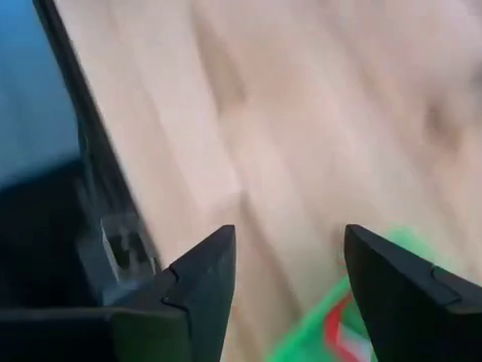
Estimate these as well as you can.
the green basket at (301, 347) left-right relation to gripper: Right
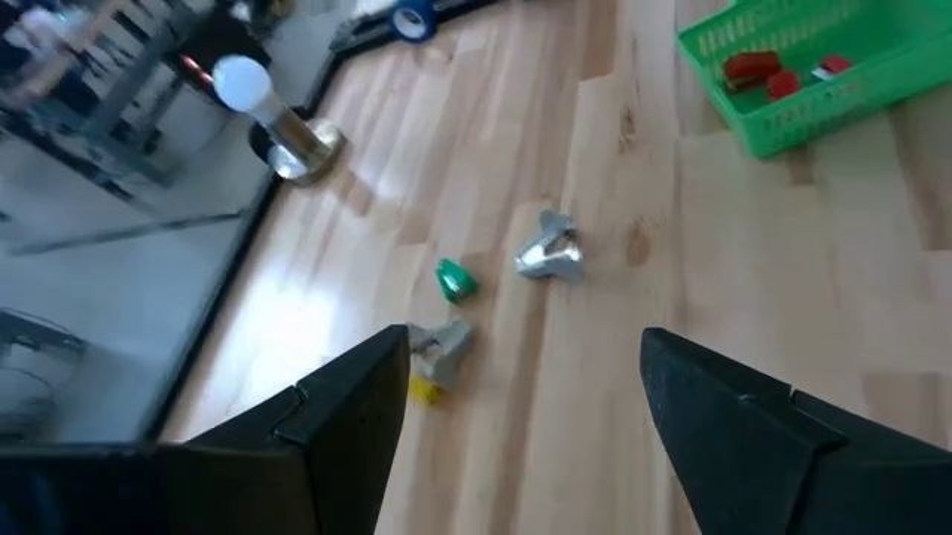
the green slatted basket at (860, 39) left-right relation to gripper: Right
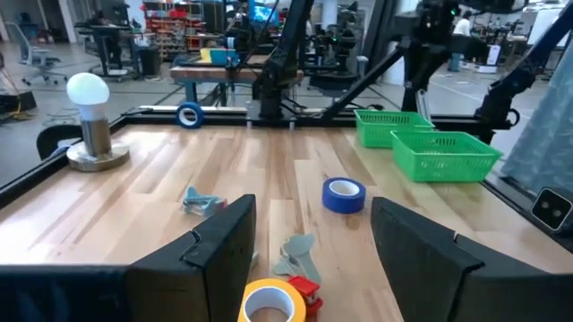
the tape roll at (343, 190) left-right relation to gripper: Right
